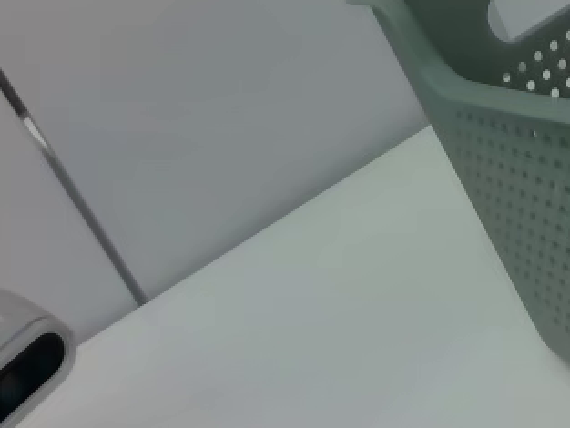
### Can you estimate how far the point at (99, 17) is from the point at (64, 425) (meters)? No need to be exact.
0.30 meters

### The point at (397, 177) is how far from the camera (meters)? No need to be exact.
0.84 meters

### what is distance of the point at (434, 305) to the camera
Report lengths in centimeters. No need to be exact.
62 centimeters

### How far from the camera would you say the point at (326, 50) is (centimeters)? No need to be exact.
89 centimeters

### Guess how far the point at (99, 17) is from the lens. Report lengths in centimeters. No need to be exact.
84 centimeters

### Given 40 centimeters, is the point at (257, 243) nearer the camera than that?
nope

